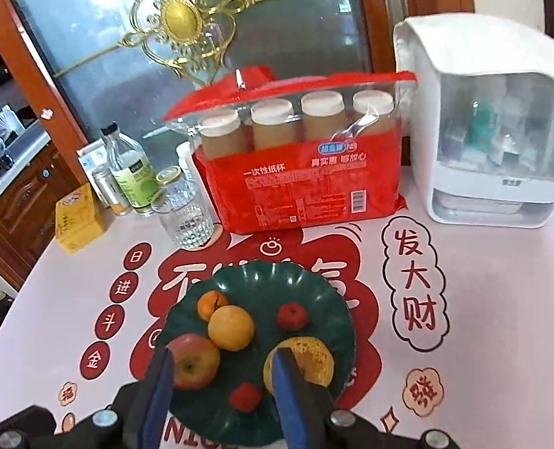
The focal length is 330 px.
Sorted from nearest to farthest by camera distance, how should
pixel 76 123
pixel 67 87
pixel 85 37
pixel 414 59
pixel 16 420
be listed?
pixel 16 420 → pixel 414 59 → pixel 85 37 → pixel 67 87 → pixel 76 123

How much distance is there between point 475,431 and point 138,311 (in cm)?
48.2

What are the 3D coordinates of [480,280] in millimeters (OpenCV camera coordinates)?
(286, 64, 383)

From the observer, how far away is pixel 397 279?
16.19 inches

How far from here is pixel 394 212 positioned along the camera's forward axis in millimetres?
501

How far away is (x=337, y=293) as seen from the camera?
38.2 centimetres

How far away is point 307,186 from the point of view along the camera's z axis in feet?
1.47

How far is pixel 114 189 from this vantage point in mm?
603

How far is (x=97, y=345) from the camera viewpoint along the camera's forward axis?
40.6cm

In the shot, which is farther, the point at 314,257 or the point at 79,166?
the point at 79,166

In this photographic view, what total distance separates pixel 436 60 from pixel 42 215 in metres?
1.68

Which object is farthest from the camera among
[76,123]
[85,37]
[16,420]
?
[76,123]

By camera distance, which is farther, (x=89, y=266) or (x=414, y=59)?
(x=89, y=266)

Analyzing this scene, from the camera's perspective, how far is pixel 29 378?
0.37 m

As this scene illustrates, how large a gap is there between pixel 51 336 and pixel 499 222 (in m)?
0.77

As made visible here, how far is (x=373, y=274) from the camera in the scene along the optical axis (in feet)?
1.39

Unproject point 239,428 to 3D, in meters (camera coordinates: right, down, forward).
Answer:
(-0.033, 0.210, 0.288)

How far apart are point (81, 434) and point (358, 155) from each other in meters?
0.41

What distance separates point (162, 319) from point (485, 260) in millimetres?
480

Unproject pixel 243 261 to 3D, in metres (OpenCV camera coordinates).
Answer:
(-0.050, 0.056, 0.482)

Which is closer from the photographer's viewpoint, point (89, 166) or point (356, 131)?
point (356, 131)

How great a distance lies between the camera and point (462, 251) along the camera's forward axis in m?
0.42

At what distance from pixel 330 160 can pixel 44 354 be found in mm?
536
